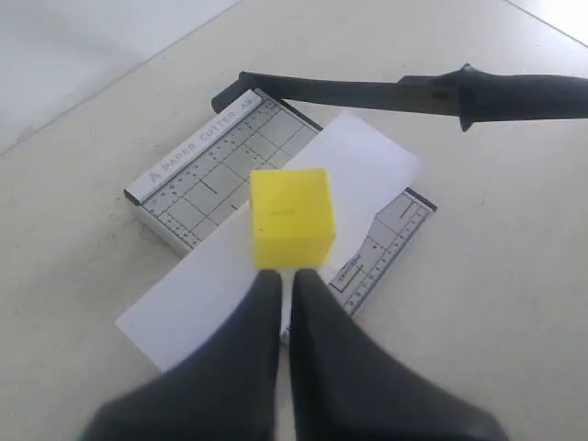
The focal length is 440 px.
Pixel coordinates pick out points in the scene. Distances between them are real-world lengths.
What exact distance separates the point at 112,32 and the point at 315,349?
0.463m

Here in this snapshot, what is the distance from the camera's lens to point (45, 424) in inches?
13.38

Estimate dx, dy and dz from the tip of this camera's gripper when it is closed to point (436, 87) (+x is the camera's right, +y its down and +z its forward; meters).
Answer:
(0.108, -0.110, 0.199)

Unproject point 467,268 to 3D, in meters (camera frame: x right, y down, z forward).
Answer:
(0.175, 0.066, 0.434)

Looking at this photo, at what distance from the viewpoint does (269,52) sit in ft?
1.786

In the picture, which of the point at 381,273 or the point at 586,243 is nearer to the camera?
the point at 381,273

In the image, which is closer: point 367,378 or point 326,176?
point 367,378

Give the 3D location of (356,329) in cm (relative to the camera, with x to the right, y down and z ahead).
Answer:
(1.3, 2.5, 8.6)

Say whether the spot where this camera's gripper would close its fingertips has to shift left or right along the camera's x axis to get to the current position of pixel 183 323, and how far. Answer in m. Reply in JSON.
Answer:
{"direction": "left", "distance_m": 0.082}

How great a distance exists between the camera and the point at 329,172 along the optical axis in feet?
1.388

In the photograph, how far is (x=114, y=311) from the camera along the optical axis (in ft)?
1.256

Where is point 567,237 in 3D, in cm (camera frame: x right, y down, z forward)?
(28.9, 3.8, 46.2)

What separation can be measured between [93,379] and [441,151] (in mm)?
408

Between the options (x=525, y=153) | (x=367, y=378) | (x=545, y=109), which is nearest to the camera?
(x=367, y=378)

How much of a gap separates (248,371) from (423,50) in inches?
22.85

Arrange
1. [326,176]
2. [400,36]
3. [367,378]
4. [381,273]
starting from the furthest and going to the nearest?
[400,36]
[381,273]
[326,176]
[367,378]

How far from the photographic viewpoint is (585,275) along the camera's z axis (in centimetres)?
44.3

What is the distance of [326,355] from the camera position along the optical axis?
0.246 ft

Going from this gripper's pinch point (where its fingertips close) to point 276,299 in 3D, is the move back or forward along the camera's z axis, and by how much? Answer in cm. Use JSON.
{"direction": "back", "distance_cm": 2.4}

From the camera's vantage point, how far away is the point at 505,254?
1.463 feet

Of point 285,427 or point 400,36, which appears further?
point 400,36

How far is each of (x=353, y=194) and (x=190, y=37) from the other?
11.58 inches

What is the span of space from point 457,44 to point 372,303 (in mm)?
377

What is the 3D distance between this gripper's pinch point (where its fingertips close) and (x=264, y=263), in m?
0.244

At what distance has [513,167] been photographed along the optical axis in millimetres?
497

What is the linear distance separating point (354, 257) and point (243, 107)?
0.184 meters

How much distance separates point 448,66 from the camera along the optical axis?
0.564m
